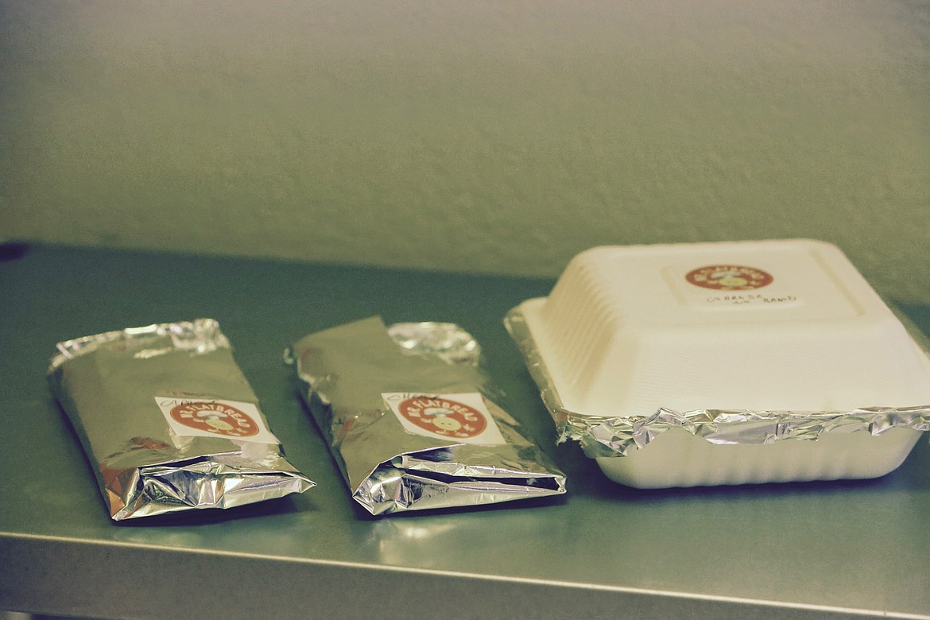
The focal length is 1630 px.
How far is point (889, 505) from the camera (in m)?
0.86
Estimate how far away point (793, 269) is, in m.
0.94
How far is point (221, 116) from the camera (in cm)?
115.9
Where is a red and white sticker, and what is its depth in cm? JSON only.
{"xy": [446, 416], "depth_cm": 87.6}
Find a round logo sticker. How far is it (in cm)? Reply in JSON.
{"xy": [443, 416], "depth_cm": 87.6}
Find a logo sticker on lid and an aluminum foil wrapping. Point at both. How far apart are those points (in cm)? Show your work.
Logo sticker on lid: pixel (729, 277), depth ≈ 92.7 cm
Aluminum foil wrapping: pixel (416, 417), depth ≈ 86.9 cm
Gap in the image plane ≈ 19.2 cm
Depth gap = 92.7 - 86.9 = 5.8 cm
Straight-line distance = √(gap in the image plane² + depth gap²) = √(19.2² + 5.8²) = 20.1 cm
